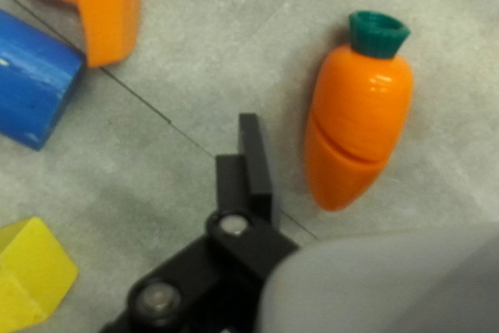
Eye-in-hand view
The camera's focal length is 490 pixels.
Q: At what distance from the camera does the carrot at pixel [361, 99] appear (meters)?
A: The depth is 0.168 meters.
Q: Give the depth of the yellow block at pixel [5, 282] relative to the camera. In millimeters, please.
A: The camera is 218 millimeters from the yellow block at pixel [5, 282].
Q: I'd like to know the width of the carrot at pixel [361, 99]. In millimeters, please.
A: It measures about 33 millimeters.
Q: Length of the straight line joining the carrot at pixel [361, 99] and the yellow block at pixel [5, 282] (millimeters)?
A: Somewhere around 172 millimeters.
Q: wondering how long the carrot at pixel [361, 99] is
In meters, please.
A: That's around 0.079 meters.
